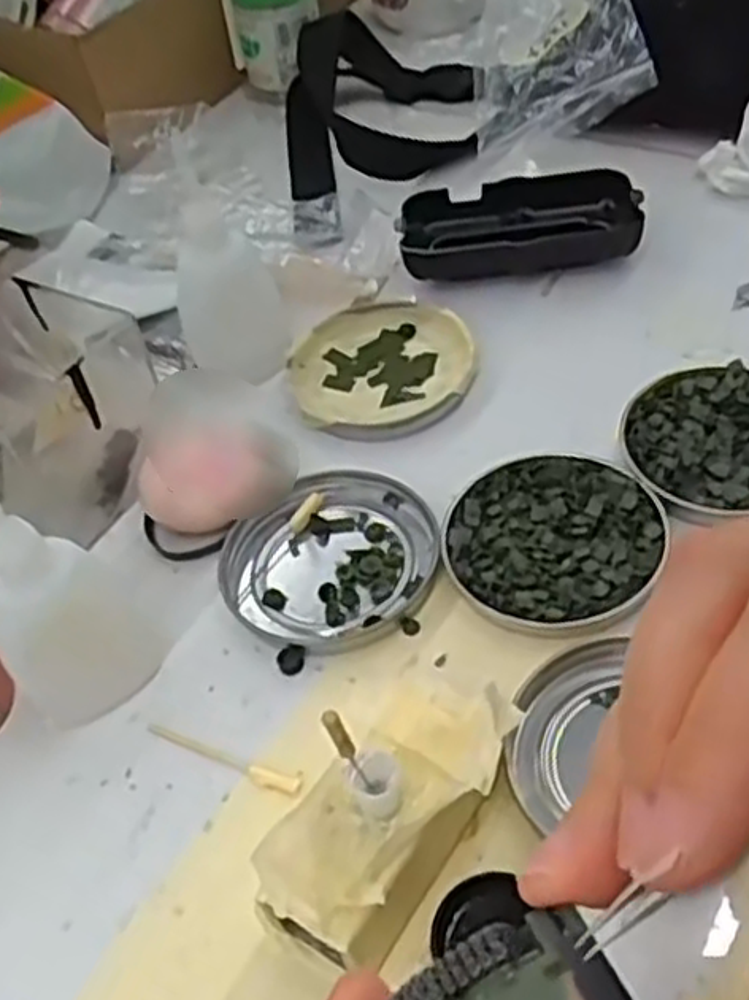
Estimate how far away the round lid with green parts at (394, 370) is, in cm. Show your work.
Edge pixels: (287, 370), (477, 370)
Actual span ~ 8.2 cm
Span in the image = 477 - 287 = 190 px
Focal length ~ 1030 px
Depth = focal length * actual span / span in the image = 1030 * 8.2 / 190 = 44.5 cm
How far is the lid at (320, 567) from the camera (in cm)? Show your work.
Edge pixels: (218, 561), (439, 561)
Actual span ~ 8.2 cm
Span in the image = 439 - 218 = 221 px
Depth = focal length * actual span / span in the image = 1030 * 8.2 / 221 = 38.2 cm
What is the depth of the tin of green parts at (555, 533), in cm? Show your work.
Edge pixels: (442, 543), (669, 543)
Actual span ~ 8.2 cm
Span in the image = 669 - 442 = 227 px
Depth = focal length * actual span / span in the image = 1030 * 8.2 / 227 = 37.2 cm
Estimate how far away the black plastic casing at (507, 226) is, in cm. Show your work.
Edge pixels: (401, 238), (643, 215)
Actual span ~ 11.6 cm
Span in the image = sqrt((643 - 401)**2 + (238 - 215)**2) = 243 px
Depth = focal length * actual span / span in the image = 1030 * 11.6 / 243 = 49.2 cm
